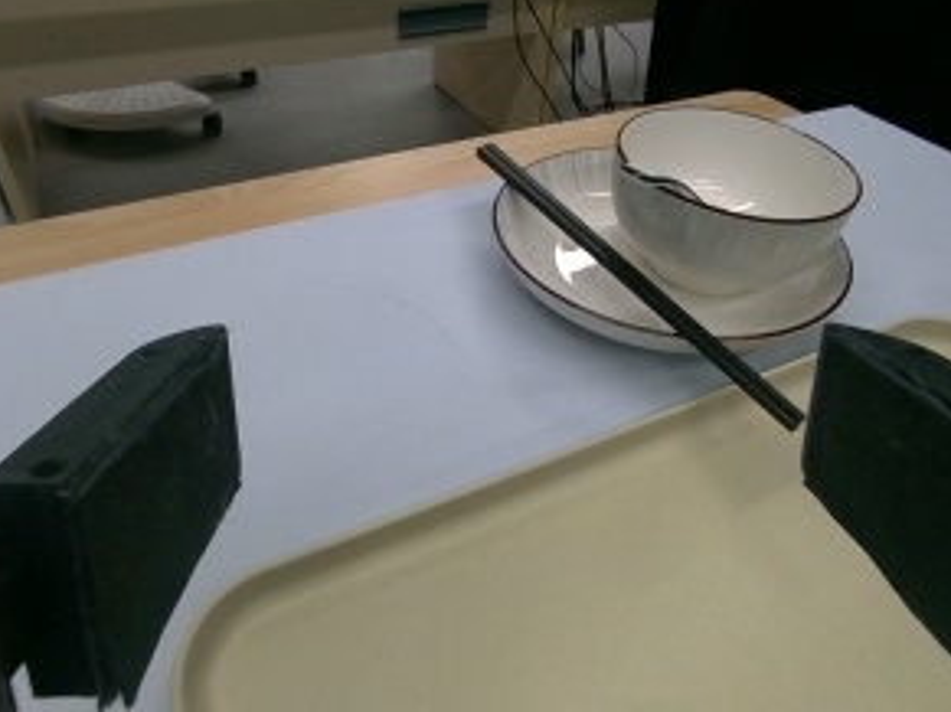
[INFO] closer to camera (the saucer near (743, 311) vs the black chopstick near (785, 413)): black chopstick
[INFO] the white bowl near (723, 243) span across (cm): 10.8
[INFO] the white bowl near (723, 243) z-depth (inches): 12.1
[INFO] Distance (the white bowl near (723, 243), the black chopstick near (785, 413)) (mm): 83
